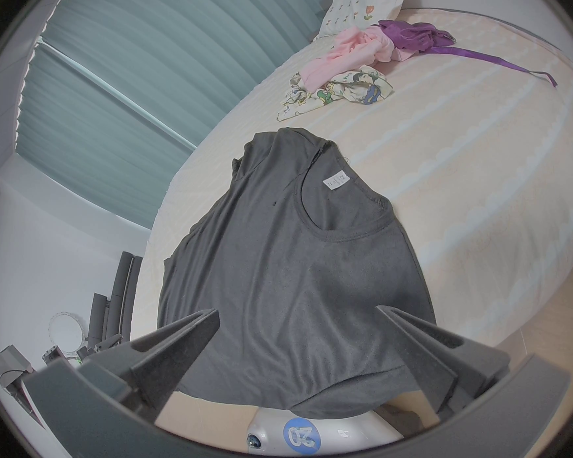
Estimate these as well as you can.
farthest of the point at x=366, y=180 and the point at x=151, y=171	point at x=151, y=171
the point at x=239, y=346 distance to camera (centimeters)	20
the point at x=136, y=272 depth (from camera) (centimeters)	174
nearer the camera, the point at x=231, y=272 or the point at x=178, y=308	point at x=231, y=272
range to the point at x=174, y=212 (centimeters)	74
